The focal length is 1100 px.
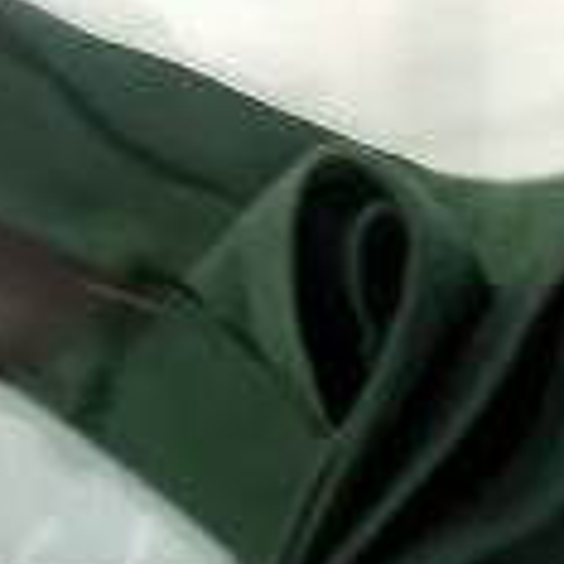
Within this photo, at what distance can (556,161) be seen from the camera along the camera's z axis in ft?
1.340

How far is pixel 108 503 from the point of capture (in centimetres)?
50.8

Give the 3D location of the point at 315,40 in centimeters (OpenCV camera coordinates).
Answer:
(1.4, -10.1, 48.3)

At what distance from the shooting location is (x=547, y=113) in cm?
41.5

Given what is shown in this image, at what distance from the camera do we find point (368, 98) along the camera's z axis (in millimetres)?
462

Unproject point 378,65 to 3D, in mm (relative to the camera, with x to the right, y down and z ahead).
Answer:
(39, -87, 462)

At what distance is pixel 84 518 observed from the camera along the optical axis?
20.34 inches

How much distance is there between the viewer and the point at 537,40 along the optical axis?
1.381 ft

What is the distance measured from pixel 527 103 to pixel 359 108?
7.4 cm

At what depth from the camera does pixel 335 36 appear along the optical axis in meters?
0.478

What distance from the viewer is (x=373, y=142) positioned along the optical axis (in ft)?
1.499

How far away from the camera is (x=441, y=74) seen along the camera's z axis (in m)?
0.444

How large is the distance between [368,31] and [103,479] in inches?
9.14

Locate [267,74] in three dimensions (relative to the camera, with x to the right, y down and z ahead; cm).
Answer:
(-0.6, -8.9, 49.6)

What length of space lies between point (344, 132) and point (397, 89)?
1.10 inches

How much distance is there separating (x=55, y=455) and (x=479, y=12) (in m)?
0.281

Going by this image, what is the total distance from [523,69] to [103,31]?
229 millimetres
